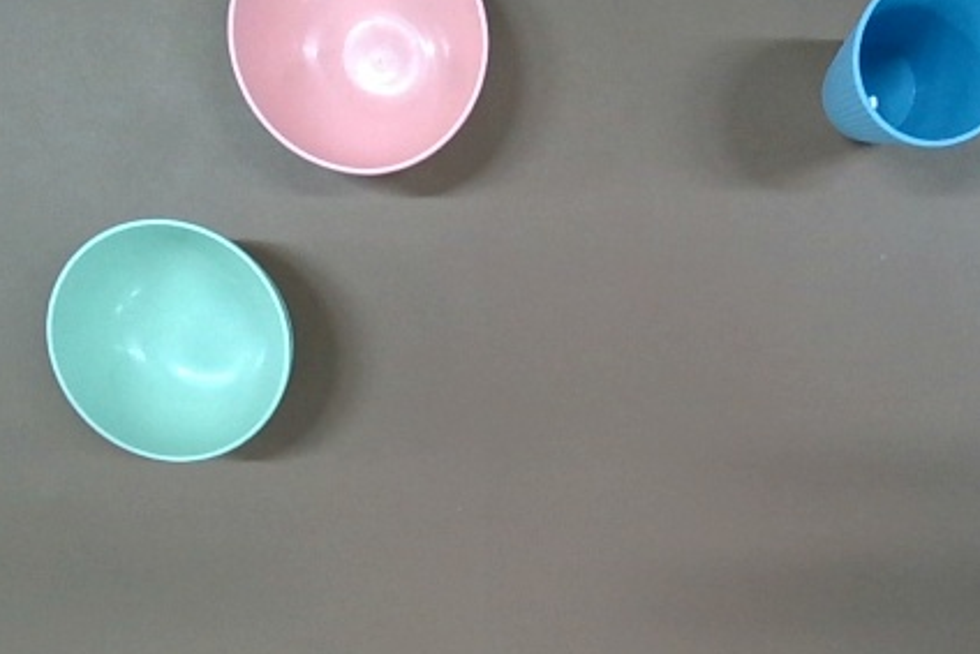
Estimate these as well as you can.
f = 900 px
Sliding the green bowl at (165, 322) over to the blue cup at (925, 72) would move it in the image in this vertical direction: up.
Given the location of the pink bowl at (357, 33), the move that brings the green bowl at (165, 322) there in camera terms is 12.3 cm to the right, 15.9 cm up and 3.1 cm back.
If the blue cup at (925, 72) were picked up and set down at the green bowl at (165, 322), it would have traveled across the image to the left.
